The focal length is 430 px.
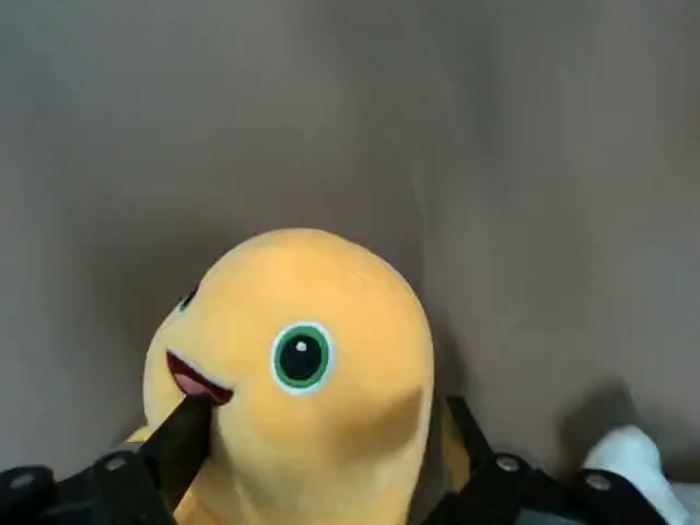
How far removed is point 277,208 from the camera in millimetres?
215

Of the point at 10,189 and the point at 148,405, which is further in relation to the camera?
the point at 10,189

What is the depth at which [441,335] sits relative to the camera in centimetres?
23.8

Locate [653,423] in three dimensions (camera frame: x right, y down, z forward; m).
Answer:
(0.196, 0.101, 0.273)

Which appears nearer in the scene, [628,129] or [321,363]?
[321,363]

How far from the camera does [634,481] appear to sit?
218 mm

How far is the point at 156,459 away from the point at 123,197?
0.14 metres

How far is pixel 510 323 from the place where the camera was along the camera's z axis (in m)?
0.24

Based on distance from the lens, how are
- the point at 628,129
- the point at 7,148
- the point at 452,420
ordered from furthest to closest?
the point at 628,129, the point at 7,148, the point at 452,420

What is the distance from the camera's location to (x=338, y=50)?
0.679 feet

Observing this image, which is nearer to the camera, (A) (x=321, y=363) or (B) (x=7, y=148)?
(A) (x=321, y=363)

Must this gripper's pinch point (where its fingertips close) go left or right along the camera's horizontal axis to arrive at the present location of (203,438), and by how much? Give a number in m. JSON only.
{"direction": "left", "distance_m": 0.039}

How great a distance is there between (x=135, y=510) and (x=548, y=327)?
0.23 meters

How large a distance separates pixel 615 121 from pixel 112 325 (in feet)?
0.95

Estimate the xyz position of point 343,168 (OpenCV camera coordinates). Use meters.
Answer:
(-0.004, -0.051, 0.217)

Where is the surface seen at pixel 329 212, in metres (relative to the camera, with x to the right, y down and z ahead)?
(-0.011, -0.029, 0.220)

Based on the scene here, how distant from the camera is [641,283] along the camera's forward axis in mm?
253

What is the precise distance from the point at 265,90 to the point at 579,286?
20.5 cm

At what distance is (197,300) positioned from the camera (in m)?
0.15

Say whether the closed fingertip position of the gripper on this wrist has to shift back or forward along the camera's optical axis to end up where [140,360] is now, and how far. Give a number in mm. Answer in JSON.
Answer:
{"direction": "forward", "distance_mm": 61}

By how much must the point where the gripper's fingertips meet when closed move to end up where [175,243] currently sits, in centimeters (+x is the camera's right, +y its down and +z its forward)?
(-8.0, -6.3, 5.5)

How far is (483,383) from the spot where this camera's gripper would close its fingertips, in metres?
0.13

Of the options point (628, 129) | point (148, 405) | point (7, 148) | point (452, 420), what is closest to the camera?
point (452, 420)

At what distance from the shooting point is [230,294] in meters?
0.14

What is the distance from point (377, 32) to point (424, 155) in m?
0.06

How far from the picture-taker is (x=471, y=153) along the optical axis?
0.23 metres

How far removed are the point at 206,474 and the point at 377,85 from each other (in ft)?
0.61
